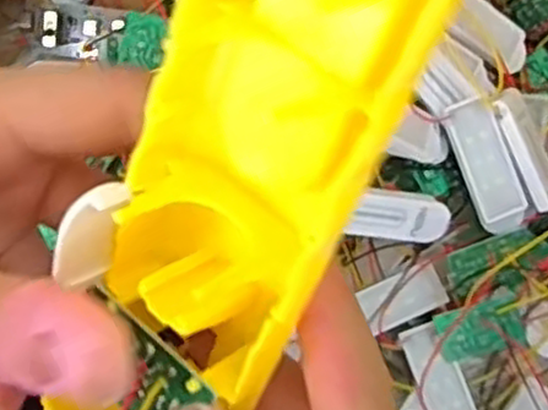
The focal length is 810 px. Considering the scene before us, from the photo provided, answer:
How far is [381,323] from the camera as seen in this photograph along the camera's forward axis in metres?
0.354

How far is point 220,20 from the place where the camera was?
0.452ft

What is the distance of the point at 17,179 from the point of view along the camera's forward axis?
7.10 inches

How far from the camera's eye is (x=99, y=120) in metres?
0.163

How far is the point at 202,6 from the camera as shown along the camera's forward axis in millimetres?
136

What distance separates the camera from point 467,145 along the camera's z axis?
0.333 meters

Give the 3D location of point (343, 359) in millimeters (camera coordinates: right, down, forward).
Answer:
(13, 28, 151)

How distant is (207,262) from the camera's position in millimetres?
166

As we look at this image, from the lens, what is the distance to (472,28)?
0.347 metres

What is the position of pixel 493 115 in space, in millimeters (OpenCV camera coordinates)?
(90, -37, 332)

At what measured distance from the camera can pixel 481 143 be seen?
33.3 centimetres

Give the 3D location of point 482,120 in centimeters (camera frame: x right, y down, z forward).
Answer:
(8.5, -3.5, 33.2)
